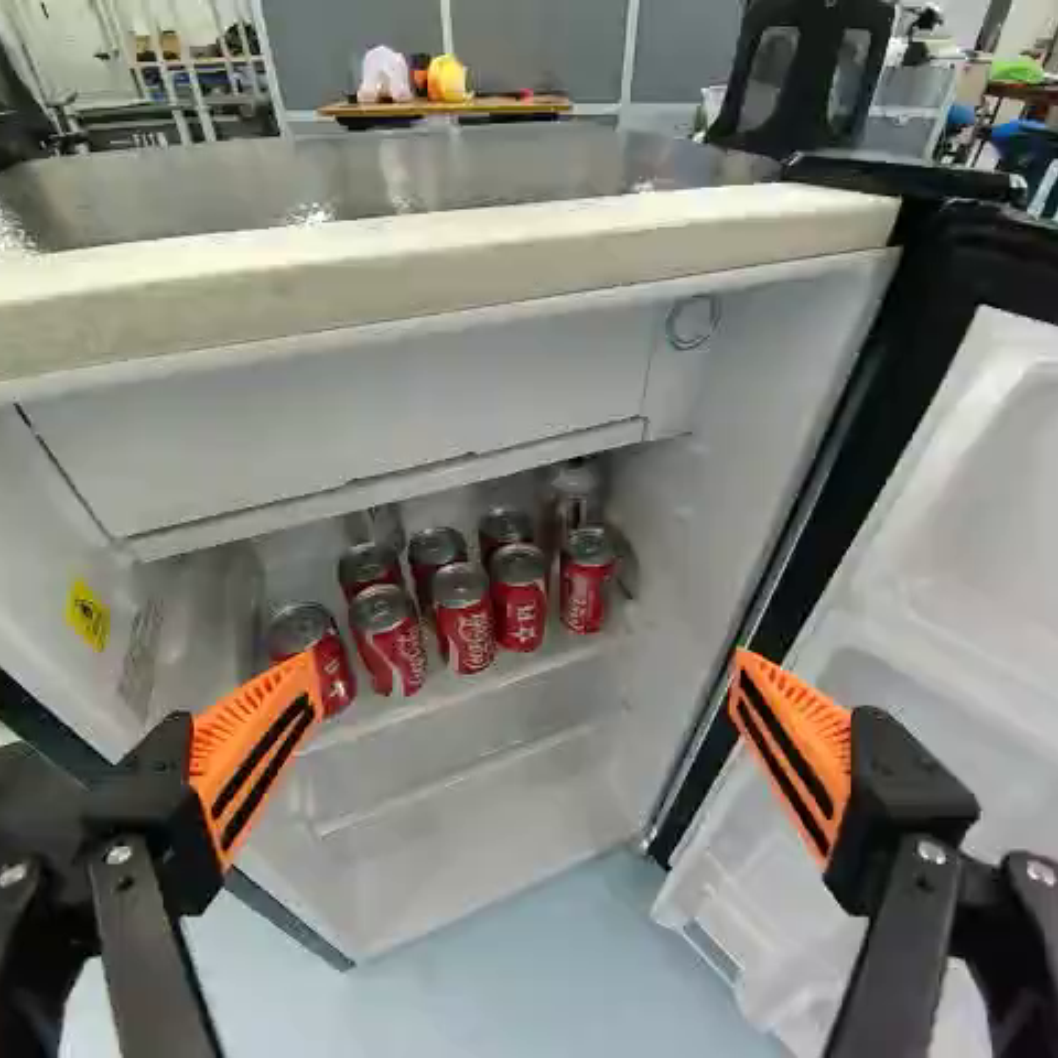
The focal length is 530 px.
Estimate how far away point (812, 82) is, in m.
1.298
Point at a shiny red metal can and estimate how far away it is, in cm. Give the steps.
Position in the image: (300, 627)
Edges: (278, 612), (354, 691)
Size in the image = sqrt((354 - 278)**2 + (691 - 612)**2) = 110 px
Physical size ~ 9.9 cm
Distance from the camera = focal length * physical size / size in the image = 530 * 9.9 / 110 = 47.7 cm
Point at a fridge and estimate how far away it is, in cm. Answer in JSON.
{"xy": [891, 430], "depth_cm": 27.4}
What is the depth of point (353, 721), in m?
0.471
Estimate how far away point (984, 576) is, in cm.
26.2
